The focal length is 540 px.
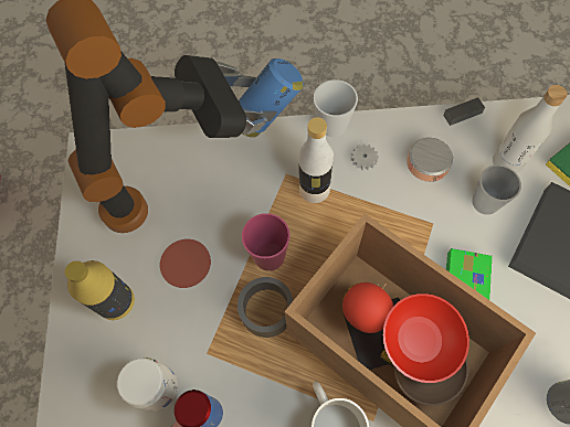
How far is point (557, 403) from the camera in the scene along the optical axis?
84.1 centimetres

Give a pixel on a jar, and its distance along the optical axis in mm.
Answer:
(147,384), 814 mm

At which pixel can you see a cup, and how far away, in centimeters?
(266, 241), 99.6 centimeters

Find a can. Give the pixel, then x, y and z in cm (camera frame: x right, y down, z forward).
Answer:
(430,159), at (28.1, -10.5, 102.8)

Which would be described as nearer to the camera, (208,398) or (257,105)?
(208,398)

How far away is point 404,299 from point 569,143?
52.0 centimetres

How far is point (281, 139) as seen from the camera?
3.597 ft

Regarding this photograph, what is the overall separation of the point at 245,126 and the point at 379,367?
18.20 inches

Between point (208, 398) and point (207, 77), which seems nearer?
point (208, 398)

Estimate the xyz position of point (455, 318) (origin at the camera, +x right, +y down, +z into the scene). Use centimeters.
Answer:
(25.9, 15.9, 81.1)

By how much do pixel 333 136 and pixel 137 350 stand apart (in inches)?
21.75

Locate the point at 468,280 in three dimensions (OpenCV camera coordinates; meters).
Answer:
(0.323, 0.118, 0.937)

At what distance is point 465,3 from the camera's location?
2.35 m

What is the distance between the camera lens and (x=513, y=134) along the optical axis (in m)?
0.96

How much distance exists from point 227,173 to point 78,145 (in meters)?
0.33

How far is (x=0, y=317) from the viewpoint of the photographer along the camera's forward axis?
185.7cm

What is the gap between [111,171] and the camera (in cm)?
86.4

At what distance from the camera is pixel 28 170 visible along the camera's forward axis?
2082 mm

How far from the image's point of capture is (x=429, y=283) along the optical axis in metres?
0.85

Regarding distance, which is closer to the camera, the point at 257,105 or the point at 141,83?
the point at 141,83
